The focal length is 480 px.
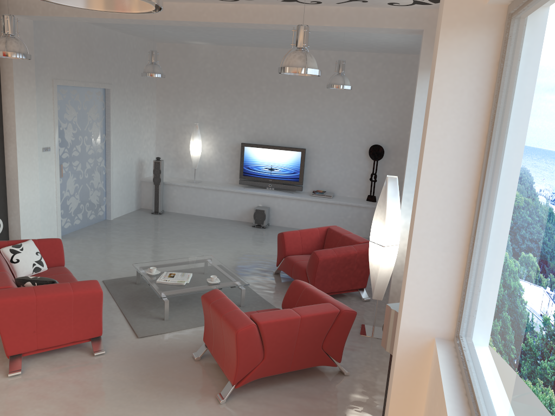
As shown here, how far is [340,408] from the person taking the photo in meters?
4.01

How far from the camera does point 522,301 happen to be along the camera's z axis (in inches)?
64.8

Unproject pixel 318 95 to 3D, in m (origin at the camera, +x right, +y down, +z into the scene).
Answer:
(0.83, -2.25, 9.63)

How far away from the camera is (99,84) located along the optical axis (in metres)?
8.41

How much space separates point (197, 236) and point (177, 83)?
3.68m

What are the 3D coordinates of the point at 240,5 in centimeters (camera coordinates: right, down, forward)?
(-42, -228, 542)

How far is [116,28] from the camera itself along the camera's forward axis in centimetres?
842

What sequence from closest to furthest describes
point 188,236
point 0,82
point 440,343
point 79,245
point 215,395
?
1. point 440,343
2. point 215,395
3. point 0,82
4. point 79,245
5. point 188,236

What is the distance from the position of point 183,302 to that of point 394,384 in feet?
11.4

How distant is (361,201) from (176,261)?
4387 mm

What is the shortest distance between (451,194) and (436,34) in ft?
3.04

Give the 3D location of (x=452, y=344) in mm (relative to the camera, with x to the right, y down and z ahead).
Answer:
(982, 766, 2702)

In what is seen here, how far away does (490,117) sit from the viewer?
2445 millimetres

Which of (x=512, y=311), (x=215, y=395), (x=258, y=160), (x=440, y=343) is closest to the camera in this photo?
(x=512, y=311)

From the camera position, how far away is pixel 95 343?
459 cm

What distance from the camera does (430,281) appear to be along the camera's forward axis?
8.89 ft

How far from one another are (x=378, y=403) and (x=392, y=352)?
1019 millimetres

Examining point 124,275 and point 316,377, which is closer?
point 316,377

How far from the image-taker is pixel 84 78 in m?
8.04

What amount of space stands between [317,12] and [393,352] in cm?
373

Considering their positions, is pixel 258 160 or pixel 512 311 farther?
pixel 258 160

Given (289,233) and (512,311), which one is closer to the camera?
(512,311)

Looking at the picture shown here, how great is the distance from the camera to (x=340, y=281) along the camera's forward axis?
6143 millimetres
